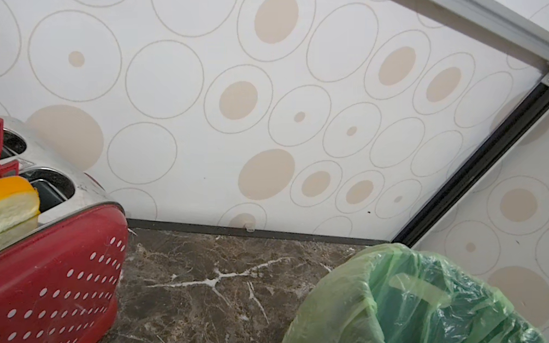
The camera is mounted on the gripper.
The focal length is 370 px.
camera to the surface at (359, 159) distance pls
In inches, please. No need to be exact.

28 inches

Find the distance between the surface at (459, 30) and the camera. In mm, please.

624 millimetres

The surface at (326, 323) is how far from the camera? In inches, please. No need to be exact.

11 inches

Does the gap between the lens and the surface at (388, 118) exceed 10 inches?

yes

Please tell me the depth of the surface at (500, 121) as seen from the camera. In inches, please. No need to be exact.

32 inches

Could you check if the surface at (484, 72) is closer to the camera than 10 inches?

no

